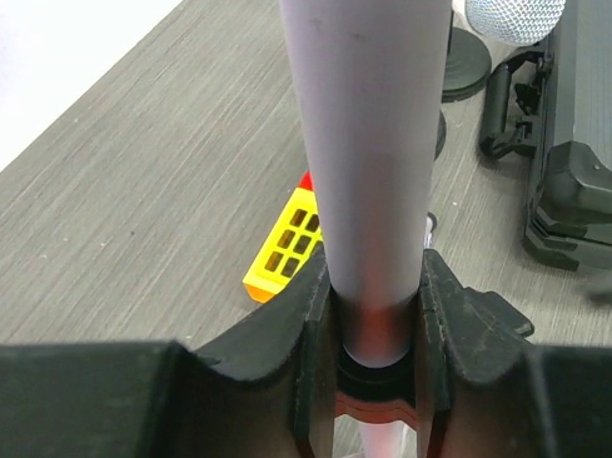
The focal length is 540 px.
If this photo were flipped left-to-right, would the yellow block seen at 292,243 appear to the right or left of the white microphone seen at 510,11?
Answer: right
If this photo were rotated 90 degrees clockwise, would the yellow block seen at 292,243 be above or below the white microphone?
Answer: above
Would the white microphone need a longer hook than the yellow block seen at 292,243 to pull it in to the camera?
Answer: no
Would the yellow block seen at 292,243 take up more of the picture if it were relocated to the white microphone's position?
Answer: yes
